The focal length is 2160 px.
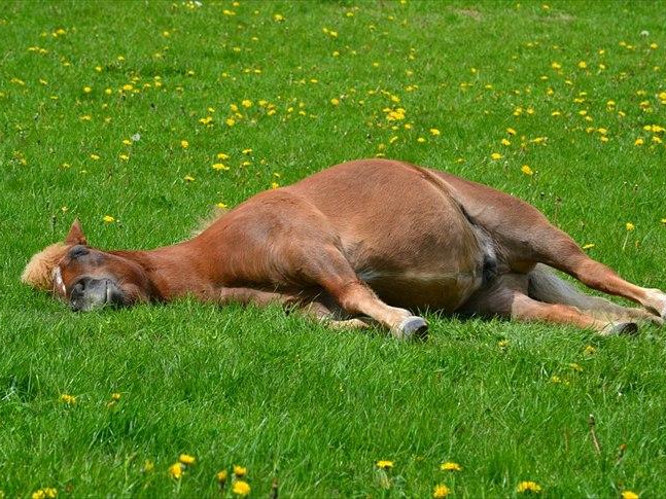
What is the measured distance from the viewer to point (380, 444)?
889cm

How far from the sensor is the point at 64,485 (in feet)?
24.4

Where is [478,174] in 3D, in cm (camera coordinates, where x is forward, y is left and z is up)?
(2131, -143, 74)

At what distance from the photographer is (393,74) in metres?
29.2

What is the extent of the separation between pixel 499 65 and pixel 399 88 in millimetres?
3195

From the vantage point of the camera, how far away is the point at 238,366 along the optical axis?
10.4 m

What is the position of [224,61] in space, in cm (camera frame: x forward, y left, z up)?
(2957, 148, 258)

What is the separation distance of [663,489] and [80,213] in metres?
10.7

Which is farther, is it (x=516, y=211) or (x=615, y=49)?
(x=615, y=49)

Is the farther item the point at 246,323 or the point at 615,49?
the point at 615,49

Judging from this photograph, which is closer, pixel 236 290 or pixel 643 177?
pixel 236 290

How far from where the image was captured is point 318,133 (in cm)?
2381

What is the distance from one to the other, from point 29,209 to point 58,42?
39.1 ft

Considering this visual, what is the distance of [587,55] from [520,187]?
1183 centimetres

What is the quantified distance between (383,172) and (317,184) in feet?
1.51

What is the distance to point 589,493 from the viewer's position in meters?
7.89

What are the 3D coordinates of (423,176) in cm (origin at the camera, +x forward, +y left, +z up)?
(1492, -63, 51)

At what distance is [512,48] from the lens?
106 feet

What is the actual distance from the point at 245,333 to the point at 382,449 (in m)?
3.07

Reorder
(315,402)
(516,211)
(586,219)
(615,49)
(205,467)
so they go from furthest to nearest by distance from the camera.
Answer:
(615,49), (586,219), (516,211), (315,402), (205,467)

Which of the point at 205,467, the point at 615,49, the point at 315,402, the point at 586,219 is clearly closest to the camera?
the point at 205,467

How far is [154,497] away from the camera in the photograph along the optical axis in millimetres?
7402

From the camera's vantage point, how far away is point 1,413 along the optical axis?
9.27 meters
